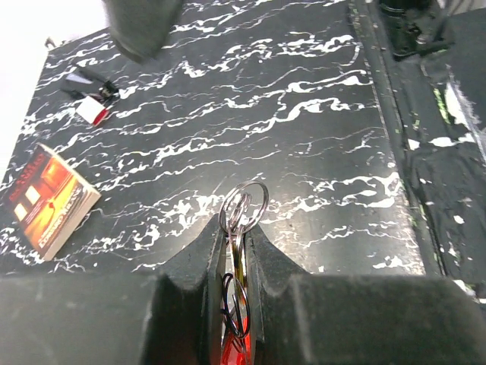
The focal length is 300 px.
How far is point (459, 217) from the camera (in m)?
0.29
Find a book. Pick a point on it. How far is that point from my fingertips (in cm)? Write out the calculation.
Where the fingertips would meet: at (233, 222), depth ≈ 14.9 cm
Book: at (49, 199), depth ≈ 49.4 cm
Forward = object depth - fingertip depth = 49.4 - 14.9 = 34.5 cm
Right of the fingertips ≈ -31.2 cm
Down from the fingertips ≈ 0.6 cm
Straight-line distance = sqrt(forward^2 + right^2 + down^2) = sqrt(34.5^2 + (-31.2)^2 + 0.6^2) = 46.5 cm
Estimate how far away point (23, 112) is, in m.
0.68
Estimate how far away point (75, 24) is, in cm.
75.4
